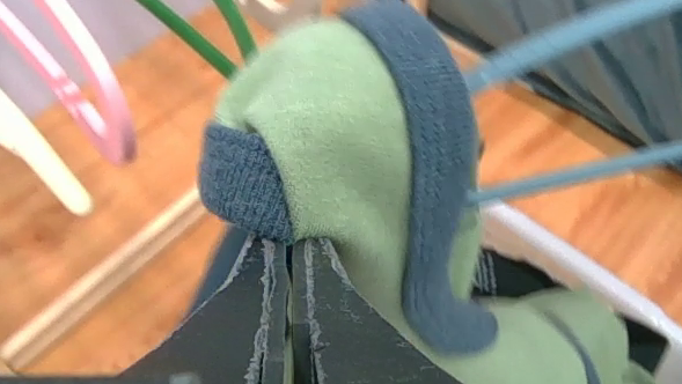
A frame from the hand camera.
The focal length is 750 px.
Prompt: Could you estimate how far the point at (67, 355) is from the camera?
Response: That's 0.690 metres.

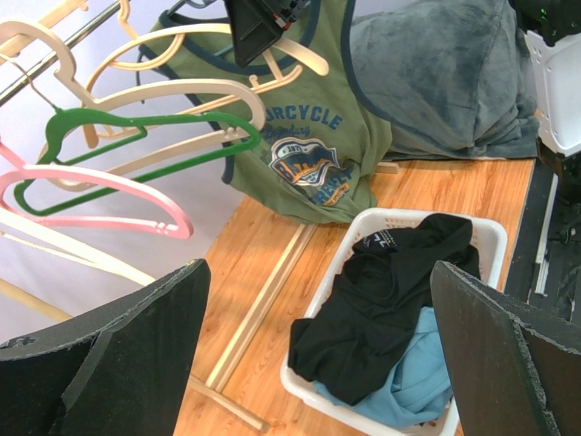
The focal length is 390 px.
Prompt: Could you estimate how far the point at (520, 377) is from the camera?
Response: That's 0.077 metres.

